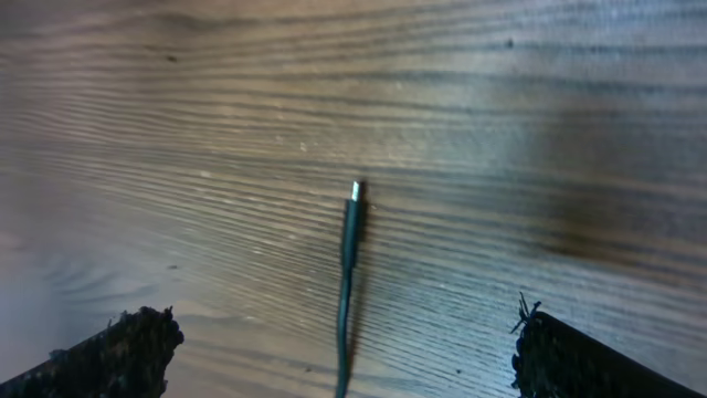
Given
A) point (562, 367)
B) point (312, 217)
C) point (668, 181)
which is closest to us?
point (562, 367)

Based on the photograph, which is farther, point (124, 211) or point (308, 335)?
point (124, 211)

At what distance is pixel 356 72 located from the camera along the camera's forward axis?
137 mm

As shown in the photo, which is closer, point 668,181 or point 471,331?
point 668,181

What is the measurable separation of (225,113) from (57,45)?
0.15 meters

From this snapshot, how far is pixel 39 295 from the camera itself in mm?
336

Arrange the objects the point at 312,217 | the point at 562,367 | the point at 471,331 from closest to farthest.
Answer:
the point at 562,367
the point at 471,331
the point at 312,217

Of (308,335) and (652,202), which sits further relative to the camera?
(308,335)

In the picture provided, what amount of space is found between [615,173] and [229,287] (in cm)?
18.4

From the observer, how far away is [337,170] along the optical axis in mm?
150

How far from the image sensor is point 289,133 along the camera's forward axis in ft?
0.52

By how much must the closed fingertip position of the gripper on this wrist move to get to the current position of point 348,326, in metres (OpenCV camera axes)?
(-0.001, 0.025, 0.071)

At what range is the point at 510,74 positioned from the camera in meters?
0.11

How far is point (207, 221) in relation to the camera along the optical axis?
19.7 cm

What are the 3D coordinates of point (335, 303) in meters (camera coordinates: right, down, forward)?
(-0.007, 0.049, 0.166)

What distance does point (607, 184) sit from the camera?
0.11 metres

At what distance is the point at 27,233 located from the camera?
1.042 feet

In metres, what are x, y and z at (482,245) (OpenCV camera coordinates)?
(0.047, 0.017, 0.129)

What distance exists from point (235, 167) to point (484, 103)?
11.9cm

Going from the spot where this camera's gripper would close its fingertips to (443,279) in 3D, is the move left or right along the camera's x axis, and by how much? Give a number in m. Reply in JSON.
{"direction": "right", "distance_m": 0.036}

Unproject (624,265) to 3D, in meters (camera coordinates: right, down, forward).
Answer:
(0.085, 0.021, 0.109)

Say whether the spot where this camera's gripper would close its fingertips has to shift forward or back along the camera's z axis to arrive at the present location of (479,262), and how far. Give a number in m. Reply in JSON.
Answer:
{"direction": "forward", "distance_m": 0.036}

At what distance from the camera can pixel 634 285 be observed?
0.11 metres

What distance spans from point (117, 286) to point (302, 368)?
0.17 metres

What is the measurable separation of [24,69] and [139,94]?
131 millimetres

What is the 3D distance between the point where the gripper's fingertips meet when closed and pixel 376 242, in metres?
0.06

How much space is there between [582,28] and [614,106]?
24mm
